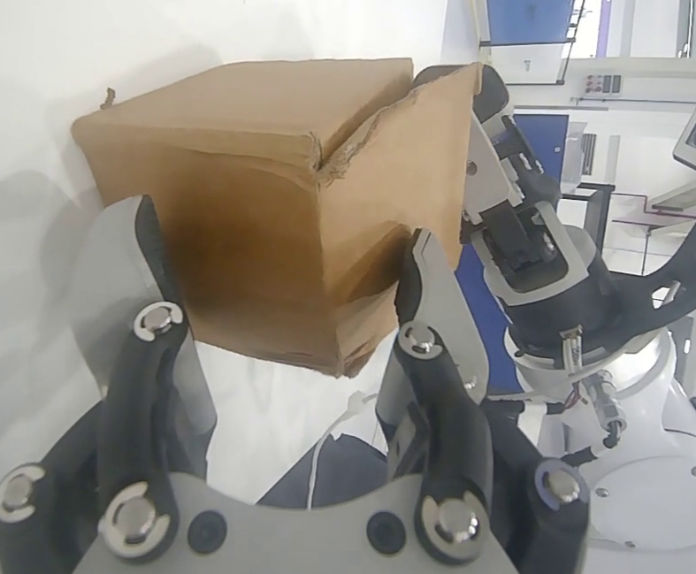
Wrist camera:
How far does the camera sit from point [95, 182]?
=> 12.2 centimetres
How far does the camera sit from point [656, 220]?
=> 647.7 centimetres
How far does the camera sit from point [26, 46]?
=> 9.4 centimetres
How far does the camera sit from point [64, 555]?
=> 6.5 centimetres
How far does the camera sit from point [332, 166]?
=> 9.6 centimetres
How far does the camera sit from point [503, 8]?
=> 422.7 centimetres
